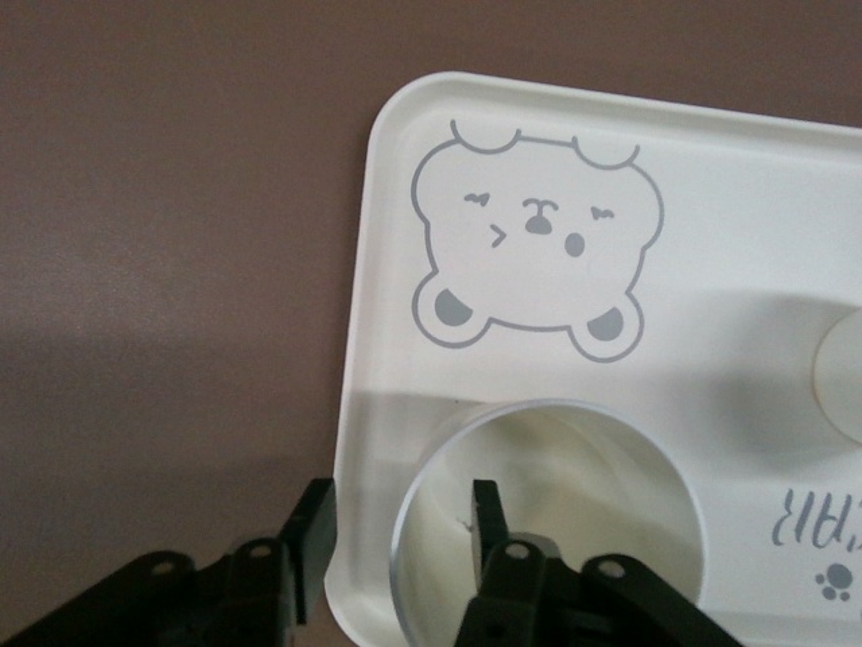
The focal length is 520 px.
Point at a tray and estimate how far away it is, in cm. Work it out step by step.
Position in the image: (641, 259)
Opposite edges: (346, 359), (812, 359)
Apparent span = 812 - 346 = 466 px
True span ≈ 19.3 cm
Distance from the camera = focal length * true span / apparent span = 520 * 19.3 / 466 = 21.5 cm
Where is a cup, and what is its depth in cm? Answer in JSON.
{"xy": [585, 481], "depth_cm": 19.2}
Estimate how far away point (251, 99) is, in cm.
20.7
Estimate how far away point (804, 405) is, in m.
0.217
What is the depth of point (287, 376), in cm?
20.3
